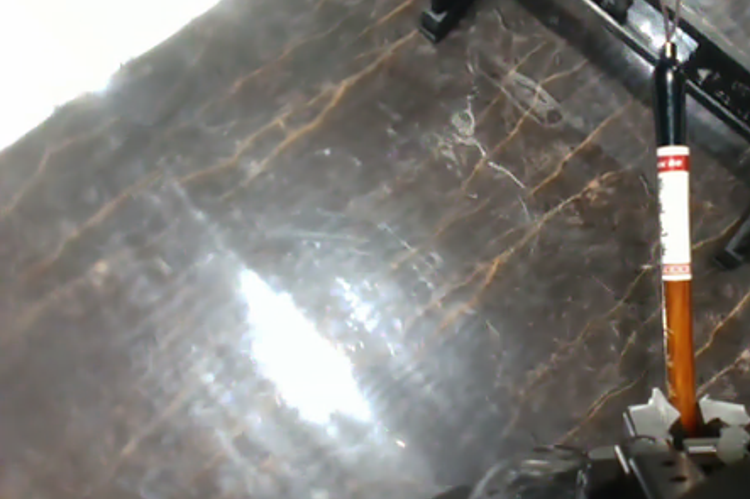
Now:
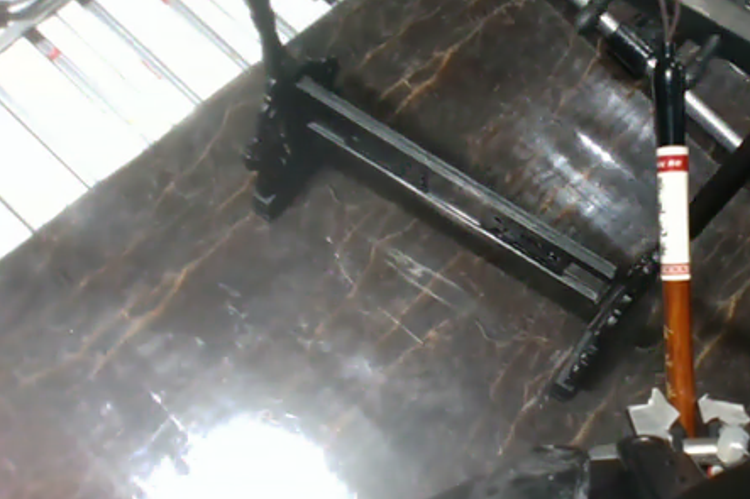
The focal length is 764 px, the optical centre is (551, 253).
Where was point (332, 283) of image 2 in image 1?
[495, 118]
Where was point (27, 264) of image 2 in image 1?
[182, 56]
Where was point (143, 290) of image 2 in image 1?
[299, 99]
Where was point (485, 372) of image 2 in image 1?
[646, 232]
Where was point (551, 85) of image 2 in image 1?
out of view
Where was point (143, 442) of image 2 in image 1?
[298, 258]
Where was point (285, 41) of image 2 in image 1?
out of view
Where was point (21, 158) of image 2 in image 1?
out of view
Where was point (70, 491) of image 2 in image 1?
[223, 298]
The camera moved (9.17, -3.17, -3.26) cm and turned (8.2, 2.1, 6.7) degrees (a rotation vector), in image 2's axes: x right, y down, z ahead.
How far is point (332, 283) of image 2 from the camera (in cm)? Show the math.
In image 1: (495, 118)
Lens distortion: small
Corrected for the turn = (495, 118) rotated by (-8.2, -2.1, -6.7) degrees = (459, 237)
Disparity in x = 459 - 332 = 127 px
Pixels from centre = 459 - 551 = -92 px
Depth = (focal length * move right - pixels from centre * move ahead) / disparity = (764 * 9.17 - (-92) * (-3.26)) / 127 = (7005.88 - 299.92) / 127 = 6705.96 / 127 = 52.8 cm
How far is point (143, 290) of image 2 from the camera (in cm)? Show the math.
In image 1: (299, 99)
Lens distortion: small
Corrected for the turn = (299, 99) rotated by (-8.2, -2.1, -6.7) degrees = (262, 241)
Disparity in x = 262 - 143 = 119 px
Pixels from centre = 262 - 551 = -289 px
Depth = (focal length * move right - pixels from centre * move ahead) / disparity = (764 * 9.17 - (-289) * (-3.26)) / 119 = (7005.88 - 942.14) / 119 = 6063.74 / 119 = 51.0 cm
